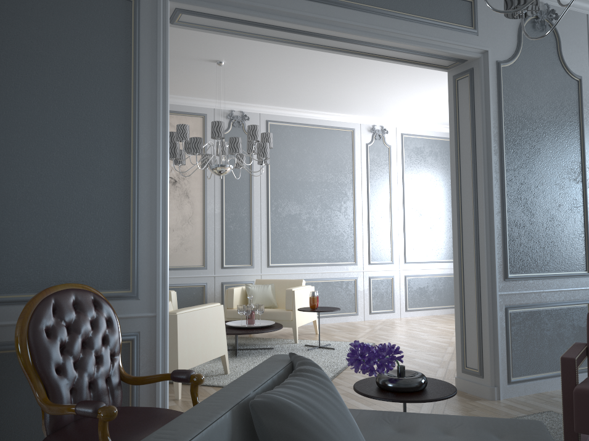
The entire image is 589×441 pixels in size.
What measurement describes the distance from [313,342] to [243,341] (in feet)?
2.41

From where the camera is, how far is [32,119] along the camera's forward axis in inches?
93.8

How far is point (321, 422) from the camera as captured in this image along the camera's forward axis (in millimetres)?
1076

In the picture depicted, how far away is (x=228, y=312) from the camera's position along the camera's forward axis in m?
5.80

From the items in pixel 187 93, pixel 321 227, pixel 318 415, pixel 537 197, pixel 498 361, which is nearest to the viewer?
pixel 318 415

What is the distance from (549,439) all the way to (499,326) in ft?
6.14

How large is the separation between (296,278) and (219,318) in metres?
2.81

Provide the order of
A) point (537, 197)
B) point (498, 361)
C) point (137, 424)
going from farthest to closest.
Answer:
point (537, 197)
point (498, 361)
point (137, 424)

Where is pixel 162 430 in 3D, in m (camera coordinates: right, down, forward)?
(-0.21, 0.33, 0.86)

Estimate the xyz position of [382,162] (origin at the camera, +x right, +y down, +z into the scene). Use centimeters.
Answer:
(122, -81, 755)

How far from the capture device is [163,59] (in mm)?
2655

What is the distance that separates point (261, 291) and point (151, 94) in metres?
3.72

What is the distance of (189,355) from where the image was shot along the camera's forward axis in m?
3.69

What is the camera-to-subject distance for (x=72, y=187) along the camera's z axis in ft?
7.99

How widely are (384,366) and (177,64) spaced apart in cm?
405

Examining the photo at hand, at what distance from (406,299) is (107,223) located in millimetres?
5730

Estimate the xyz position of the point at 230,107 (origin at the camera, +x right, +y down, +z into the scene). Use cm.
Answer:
(-78, -137, 663)

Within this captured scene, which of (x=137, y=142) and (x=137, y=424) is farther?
(x=137, y=142)

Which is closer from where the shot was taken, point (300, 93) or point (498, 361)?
point (498, 361)

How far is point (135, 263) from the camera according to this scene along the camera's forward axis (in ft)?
8.27

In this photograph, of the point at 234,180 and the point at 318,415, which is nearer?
the point at 318,415

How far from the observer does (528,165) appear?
366cm

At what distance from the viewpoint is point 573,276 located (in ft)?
12.4
